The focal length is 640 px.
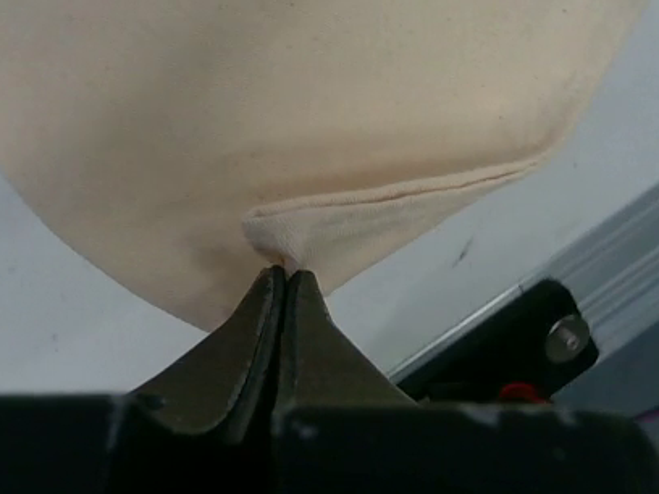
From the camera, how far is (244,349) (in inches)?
3.77

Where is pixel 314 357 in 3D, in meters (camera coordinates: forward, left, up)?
(0.092, 0.002, -0.016)

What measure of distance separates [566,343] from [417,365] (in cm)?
8.9

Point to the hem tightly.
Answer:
(291, 238)

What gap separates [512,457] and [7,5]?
246 mm

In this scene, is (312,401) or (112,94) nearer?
(312,401)

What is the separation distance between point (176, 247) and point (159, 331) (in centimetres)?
4.9

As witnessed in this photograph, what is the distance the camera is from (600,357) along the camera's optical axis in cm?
38.4

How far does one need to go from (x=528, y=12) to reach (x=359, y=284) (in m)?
0.15

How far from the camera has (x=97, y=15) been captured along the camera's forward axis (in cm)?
22.9

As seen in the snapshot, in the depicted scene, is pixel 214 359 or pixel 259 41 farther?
pixel 259 41

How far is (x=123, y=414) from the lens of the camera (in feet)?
0.11

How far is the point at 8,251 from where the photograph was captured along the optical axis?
0.26 meters

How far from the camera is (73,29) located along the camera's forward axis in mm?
229

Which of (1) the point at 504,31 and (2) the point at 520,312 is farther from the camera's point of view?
(2) the point at 520,312

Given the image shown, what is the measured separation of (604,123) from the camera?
1.044 feet

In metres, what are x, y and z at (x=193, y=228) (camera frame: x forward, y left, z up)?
(0.269, 0.058, 0.008)

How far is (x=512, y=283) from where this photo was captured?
0.34m
